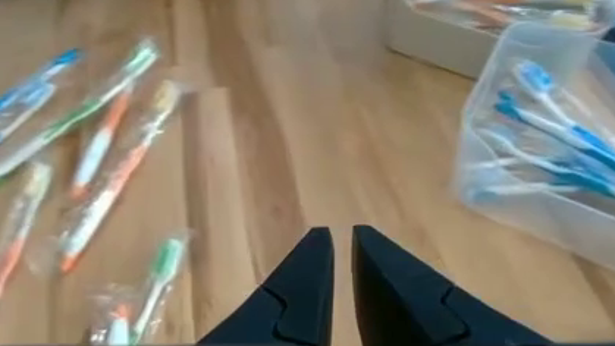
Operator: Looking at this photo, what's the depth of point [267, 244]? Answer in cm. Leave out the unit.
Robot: 34.8
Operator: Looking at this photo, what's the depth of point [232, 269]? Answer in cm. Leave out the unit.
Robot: 33.7
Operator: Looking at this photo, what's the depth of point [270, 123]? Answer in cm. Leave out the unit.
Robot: 41.8
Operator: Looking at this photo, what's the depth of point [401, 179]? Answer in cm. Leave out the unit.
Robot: 38.0
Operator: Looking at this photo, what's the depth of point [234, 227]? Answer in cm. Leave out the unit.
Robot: 35.6
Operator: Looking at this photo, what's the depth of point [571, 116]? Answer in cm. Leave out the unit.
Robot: 35.8
